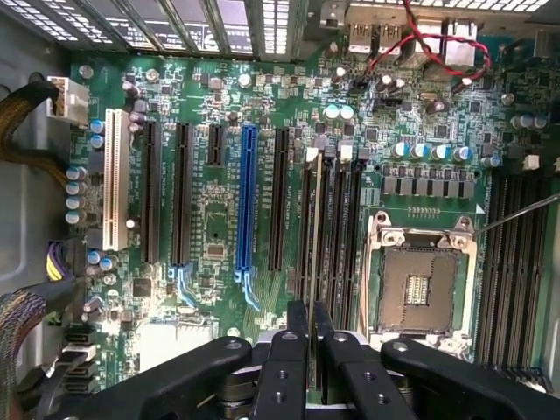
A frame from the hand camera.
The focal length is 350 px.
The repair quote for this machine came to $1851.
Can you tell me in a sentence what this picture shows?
A black gripper reaches over a green computer circuit board with expansion slots, memory slots and a square chip socket inside a metal case.

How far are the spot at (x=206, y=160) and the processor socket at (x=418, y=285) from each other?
6.3 inches

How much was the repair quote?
$1851

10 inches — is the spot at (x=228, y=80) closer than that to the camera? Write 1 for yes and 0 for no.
1

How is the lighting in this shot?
Bright, with some glare

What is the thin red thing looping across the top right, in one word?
Wire

